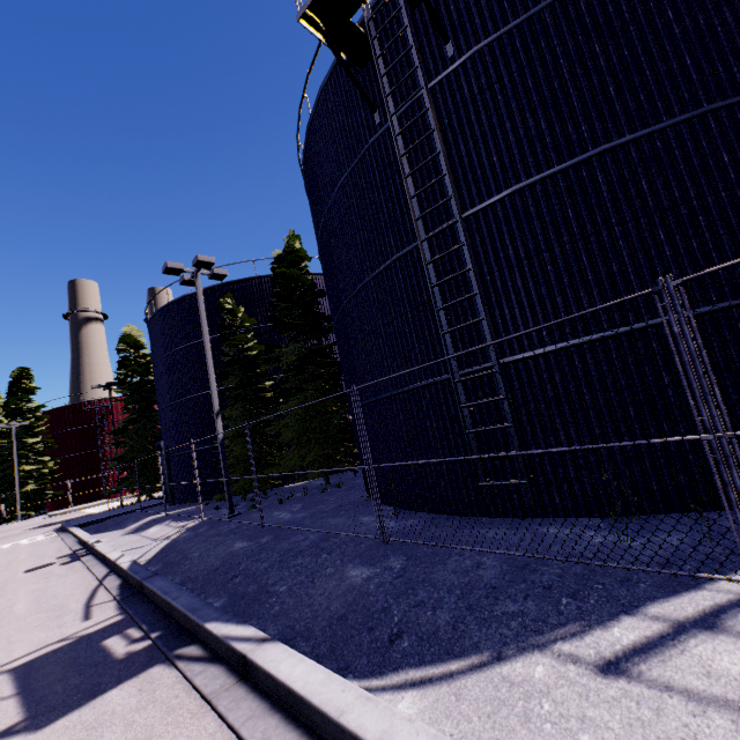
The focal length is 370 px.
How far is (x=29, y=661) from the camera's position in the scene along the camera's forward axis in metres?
5.55

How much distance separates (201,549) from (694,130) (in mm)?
13879

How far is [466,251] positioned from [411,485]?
5571 mm

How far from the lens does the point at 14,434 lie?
3891cm

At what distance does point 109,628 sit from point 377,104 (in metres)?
12.1

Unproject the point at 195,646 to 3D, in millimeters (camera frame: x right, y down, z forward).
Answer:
(-2263, 3602, 4812)

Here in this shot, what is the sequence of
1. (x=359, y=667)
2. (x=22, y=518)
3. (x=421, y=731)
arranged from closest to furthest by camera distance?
(x=421, y=731)
(x=359, y=667)
(x=22, y=518)

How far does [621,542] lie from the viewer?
16.8ft

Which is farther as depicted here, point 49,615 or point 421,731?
point 49,615

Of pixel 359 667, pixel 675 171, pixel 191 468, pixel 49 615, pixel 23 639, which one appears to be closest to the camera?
pixel 359 667

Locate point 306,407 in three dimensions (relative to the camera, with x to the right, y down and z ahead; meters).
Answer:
(-2.73, 1.63, 16.05)

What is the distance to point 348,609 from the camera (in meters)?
5.18

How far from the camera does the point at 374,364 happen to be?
10.1 m

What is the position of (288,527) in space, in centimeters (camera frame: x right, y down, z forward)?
(-216, 419, 982)

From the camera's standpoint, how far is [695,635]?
323 centimetres

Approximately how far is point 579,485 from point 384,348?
519 centimetres

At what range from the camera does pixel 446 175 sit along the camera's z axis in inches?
290

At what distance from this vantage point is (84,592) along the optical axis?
8531 mm

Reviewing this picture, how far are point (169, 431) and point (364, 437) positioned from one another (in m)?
20.3

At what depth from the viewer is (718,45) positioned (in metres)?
5.94

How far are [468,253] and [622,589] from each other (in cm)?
562

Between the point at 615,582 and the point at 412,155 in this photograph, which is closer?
the point at 615,582

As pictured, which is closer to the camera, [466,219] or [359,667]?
[359,667]
